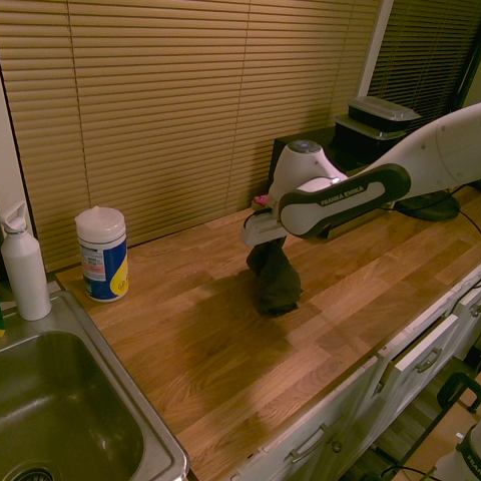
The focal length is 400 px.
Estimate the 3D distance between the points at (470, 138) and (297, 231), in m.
0.31
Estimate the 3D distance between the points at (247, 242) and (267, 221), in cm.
6.7
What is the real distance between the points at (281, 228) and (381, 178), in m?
0.35
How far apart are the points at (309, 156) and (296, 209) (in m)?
0.12
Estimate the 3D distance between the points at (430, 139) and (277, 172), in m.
0.32
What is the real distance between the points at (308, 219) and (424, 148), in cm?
22.1
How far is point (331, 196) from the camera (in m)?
0.69
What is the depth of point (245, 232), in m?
0.93
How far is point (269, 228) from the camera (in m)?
0.94
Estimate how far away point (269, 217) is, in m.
0.92
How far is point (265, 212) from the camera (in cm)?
90.5
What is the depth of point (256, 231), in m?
0.92
